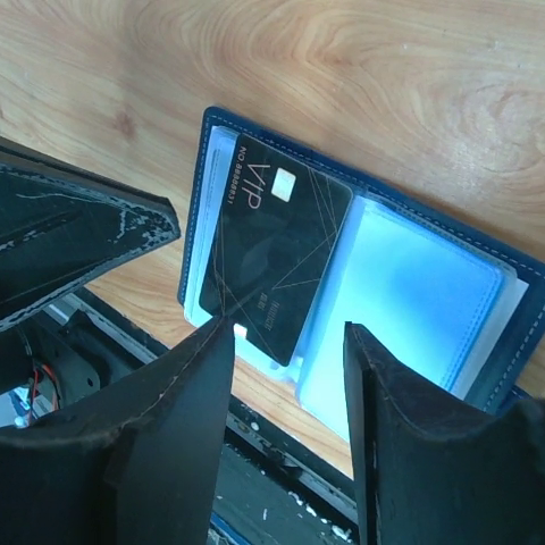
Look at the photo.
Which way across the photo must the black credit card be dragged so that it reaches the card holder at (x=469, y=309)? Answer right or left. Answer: right
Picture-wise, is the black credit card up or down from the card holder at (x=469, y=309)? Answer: up
